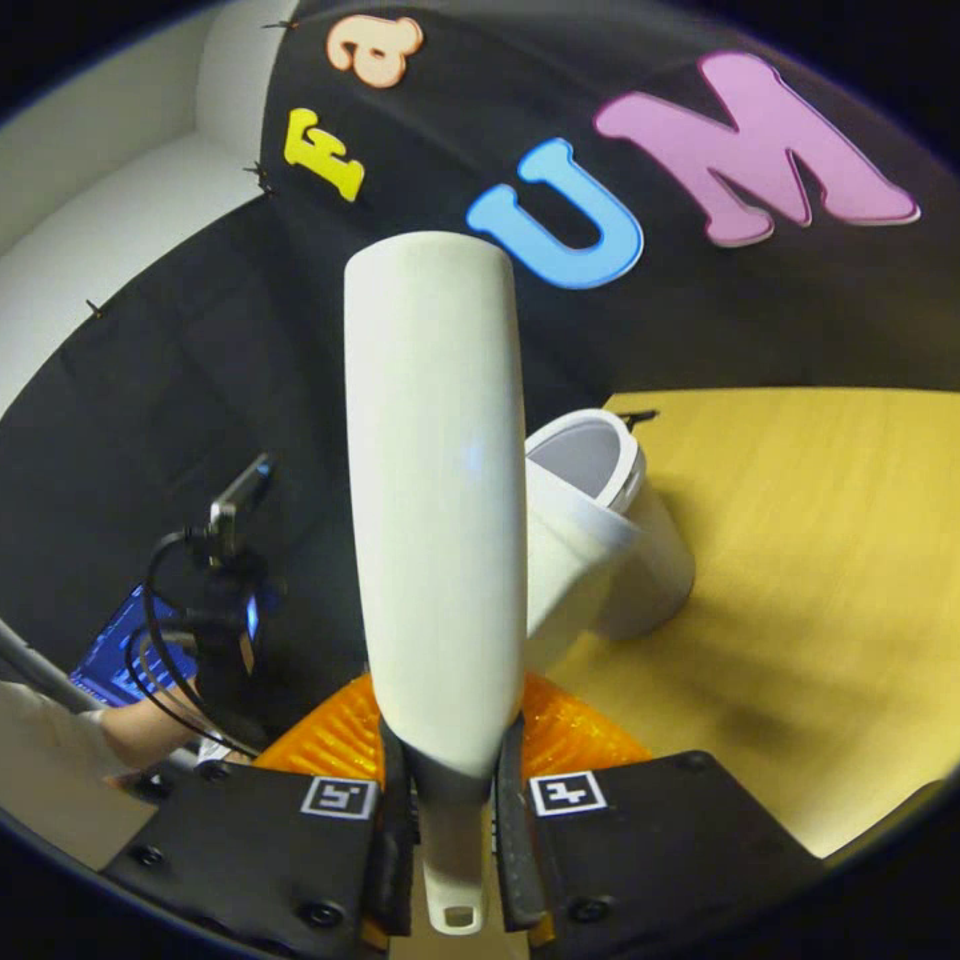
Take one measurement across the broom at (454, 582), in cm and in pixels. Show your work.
Physical size: about 3.6 cm
Opposite edges: (361, 589), (527, 577)
Size in pixels = sqrt((527 - 361)^2 + (589 - 577)^2) = 166 px
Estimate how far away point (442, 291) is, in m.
0.075
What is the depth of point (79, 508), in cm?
90.2
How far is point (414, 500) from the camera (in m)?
0.080
